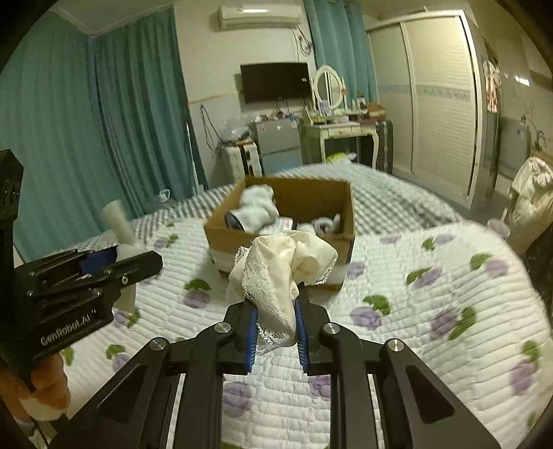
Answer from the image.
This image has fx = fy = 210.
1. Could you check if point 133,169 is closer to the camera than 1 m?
nope
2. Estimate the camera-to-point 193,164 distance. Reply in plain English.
Point 193,164 sits about 1.93 m away.
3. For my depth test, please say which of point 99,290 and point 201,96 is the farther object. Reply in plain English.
Looks like point 201,96.
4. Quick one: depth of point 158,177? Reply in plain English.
I'd estimate 1.90 m.
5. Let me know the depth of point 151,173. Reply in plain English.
1.86 m from the camera.
